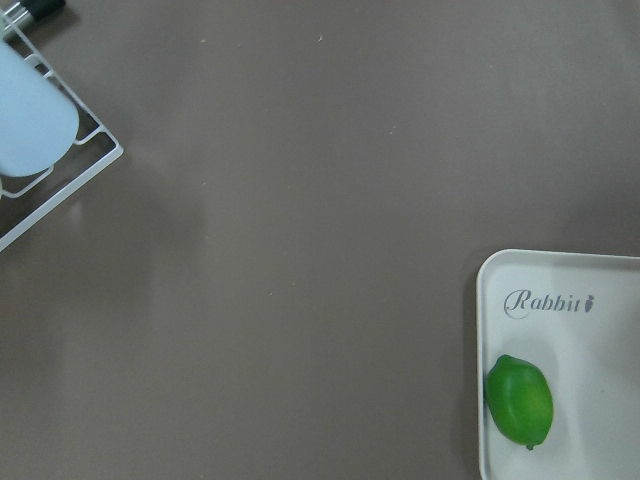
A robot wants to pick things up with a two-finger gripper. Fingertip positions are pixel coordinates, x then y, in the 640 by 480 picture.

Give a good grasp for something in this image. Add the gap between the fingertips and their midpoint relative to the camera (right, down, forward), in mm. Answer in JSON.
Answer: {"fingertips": [[504, 344], [517, 450]], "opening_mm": 86, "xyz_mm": [161, 130, 392]}

